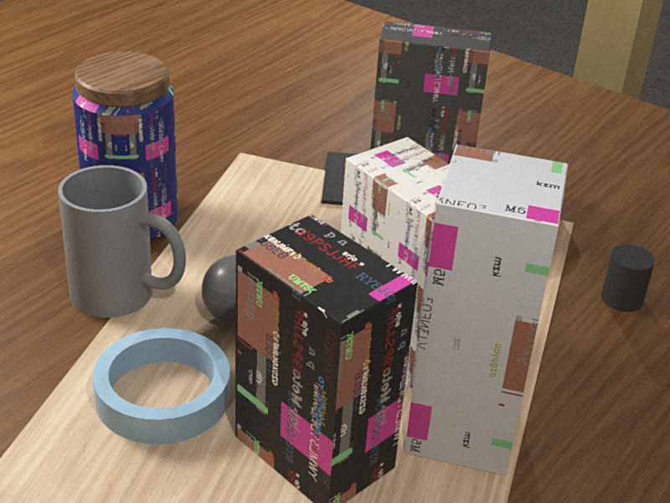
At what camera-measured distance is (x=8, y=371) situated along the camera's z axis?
2.654 ft

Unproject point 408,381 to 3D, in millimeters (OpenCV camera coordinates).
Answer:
(55, 98, 816)

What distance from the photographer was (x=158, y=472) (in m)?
0.734

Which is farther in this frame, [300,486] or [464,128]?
[464,128]

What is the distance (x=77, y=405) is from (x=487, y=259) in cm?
32.6

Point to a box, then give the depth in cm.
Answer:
(482,304), 67.2 cm

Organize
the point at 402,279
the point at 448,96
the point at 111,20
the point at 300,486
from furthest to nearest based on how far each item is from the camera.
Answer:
the point at 111,20
the point at 448,96
the point at 300,486
the point at 402,279

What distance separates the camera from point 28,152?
106.9 centimetres

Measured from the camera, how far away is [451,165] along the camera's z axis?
676mm

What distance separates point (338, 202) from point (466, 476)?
34.9 cm

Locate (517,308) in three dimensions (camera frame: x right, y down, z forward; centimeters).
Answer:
(11.3, 3.5, 66.7)

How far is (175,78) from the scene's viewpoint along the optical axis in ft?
3.991

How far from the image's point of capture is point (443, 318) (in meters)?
0.686

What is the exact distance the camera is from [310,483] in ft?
2.335

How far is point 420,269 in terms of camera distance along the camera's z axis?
75.7cm

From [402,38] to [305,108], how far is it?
1.020 feet

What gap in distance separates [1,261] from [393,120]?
35.4cm

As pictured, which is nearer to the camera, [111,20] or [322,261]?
[322,261]
